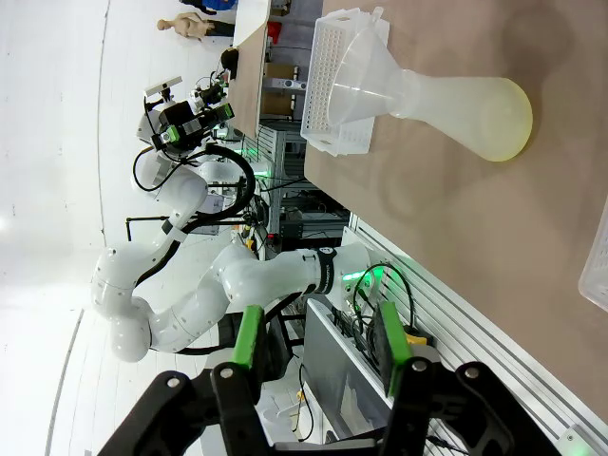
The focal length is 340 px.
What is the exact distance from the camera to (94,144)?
11.180 ft

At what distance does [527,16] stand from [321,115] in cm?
54.5

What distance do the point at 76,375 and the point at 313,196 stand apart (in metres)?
2.615

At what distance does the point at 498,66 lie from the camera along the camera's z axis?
354 millimetres

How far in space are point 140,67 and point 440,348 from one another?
4.021m

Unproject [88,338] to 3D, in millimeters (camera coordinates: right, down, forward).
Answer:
(-2166, 1048, 2850)

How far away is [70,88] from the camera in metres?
3.029

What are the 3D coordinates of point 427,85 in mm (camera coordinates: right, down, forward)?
(111, -136, 280)

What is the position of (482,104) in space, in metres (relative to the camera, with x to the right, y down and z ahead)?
(0.177, -0.129, 0.298)

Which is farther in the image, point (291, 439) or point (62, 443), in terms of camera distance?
point (62, 443)

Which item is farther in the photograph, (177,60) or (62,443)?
(177,60)

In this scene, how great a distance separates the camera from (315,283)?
2.858 feet

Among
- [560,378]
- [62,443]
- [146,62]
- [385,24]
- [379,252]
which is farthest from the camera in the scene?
[146,62]

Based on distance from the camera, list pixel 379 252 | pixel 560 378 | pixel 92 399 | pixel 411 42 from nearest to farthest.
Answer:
pixel 560 378
pixel 411 42
pixel 379 252
pixel 92 399

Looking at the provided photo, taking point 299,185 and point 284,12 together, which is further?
point 284,12

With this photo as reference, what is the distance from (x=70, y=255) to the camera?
3717 mm

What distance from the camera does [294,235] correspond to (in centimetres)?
217.4

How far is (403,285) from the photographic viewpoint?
79.6 centimetres

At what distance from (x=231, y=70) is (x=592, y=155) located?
7.516ft

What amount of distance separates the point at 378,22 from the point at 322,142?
0.282 metres

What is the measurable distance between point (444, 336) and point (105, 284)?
75.2 cm

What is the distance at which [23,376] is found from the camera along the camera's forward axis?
7.162 feet

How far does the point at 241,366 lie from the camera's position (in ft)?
0.337
